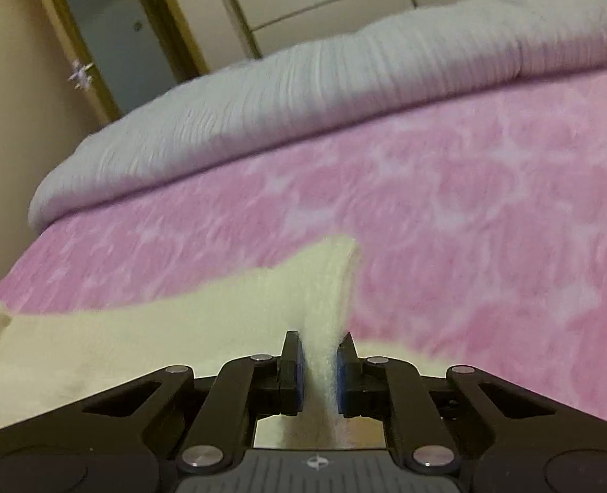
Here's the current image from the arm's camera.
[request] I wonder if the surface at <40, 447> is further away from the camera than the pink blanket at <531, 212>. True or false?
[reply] false
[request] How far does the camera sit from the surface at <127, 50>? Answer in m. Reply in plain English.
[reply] The z-distance from the camera to the surface at <127, 50> is 2.69 m.
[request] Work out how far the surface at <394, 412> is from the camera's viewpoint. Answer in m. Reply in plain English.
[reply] The surface at <394, 412> has a depth from the camera of 0.07 m.
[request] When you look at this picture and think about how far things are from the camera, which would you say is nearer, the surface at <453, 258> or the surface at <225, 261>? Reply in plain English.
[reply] The surface at <453, 258> and the surface at <225, 261> differ in depth, and the closer of them is the surface at <453, 258>.
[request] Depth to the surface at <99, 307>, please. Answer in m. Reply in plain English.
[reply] By my estimate, the surface at <99, 307> is 0.55 m from the camera.
